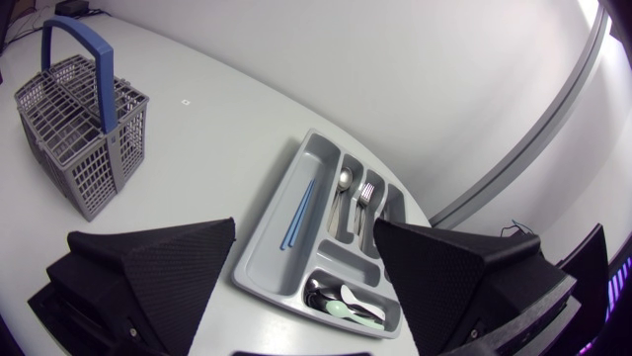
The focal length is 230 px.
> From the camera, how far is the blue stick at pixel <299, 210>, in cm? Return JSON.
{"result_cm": 39}
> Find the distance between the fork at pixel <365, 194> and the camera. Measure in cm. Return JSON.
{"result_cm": 51}
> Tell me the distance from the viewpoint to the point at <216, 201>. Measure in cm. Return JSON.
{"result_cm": 32}
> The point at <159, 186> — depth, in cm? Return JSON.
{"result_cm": 28}
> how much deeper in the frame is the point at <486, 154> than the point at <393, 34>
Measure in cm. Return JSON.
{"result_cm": 17}
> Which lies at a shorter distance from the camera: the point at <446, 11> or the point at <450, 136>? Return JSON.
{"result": "point at <446, 11>"}
